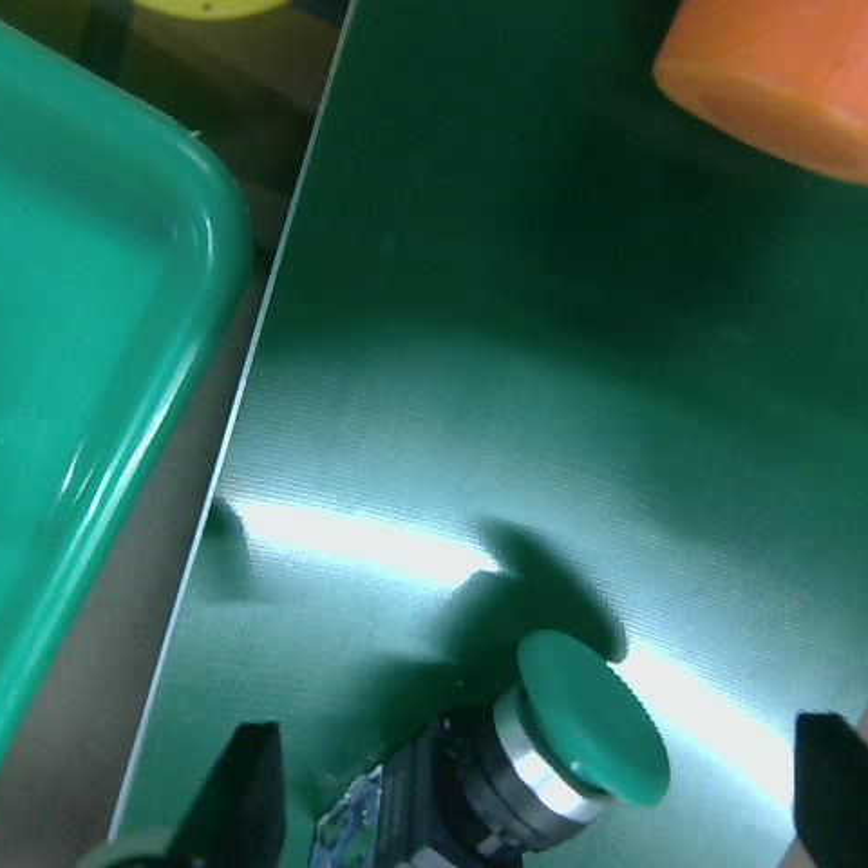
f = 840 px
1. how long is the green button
0.037 meters
